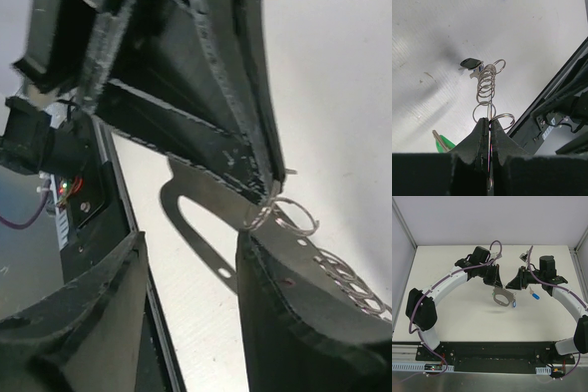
depth to point 15,203:
72.8 centimetres.
nearer of point 105,229 and point 46,237:
Point 105,229.
farther item, point 187,201 vs point 263,162:
Point 187,201.
point 149,90 depth estimate:
15.4 centimetres.
measured depth of point 311,18:
41.1 centimetres.
